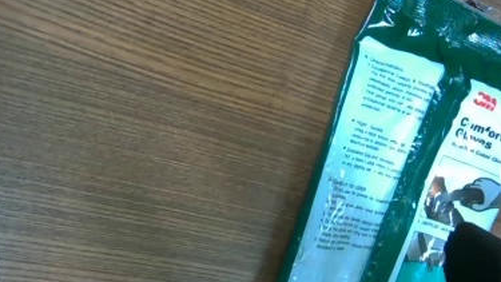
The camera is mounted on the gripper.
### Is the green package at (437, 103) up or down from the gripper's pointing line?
Down.

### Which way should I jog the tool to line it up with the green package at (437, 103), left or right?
Right.

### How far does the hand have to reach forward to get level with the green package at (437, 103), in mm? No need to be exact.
145 mm.

